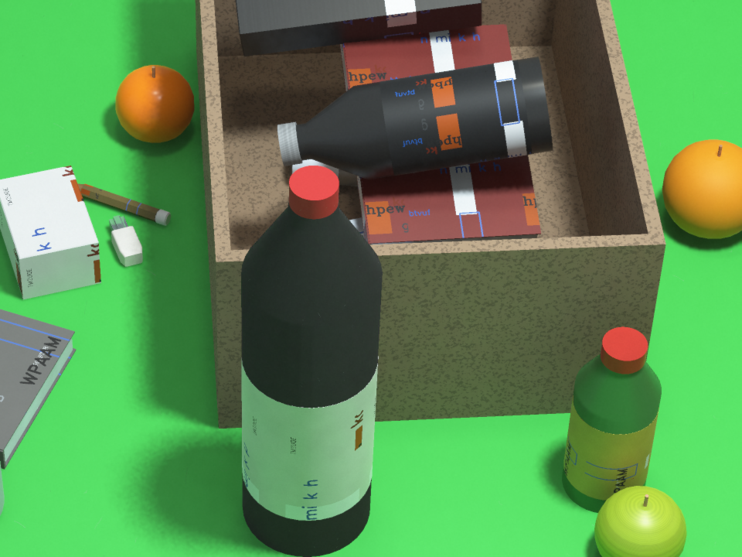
does the pencil at (x=125, y=204) sit further than 4 m away from the lens
Yes or no?

No.

What's the distance from my viewpoint to the box at (x=48, y=233) (m)? Reply in plain English.

Estimated at 1.87 m.

Tell me if the point at (x=185, y=228) is beyond 3.9 m from the camera. Yes or no?

No.

